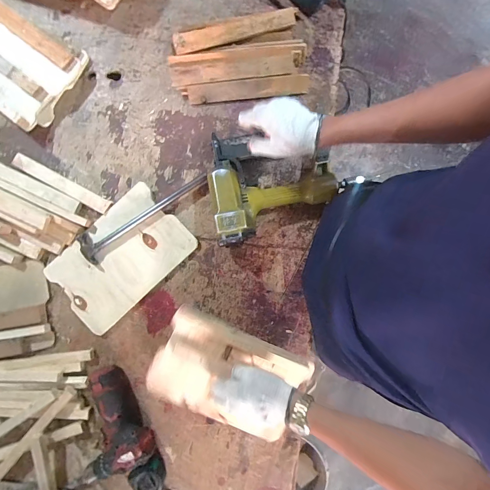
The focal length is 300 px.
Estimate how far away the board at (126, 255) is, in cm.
63.2
